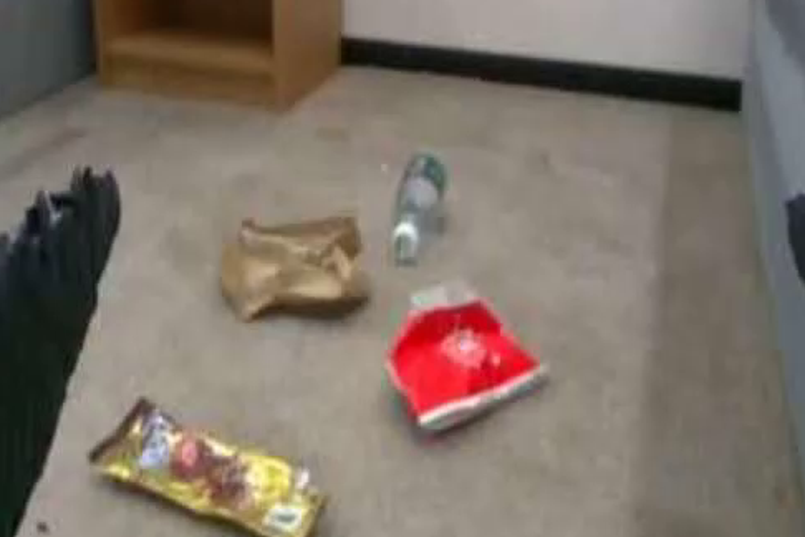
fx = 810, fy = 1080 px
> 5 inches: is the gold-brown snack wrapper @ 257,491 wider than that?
No.
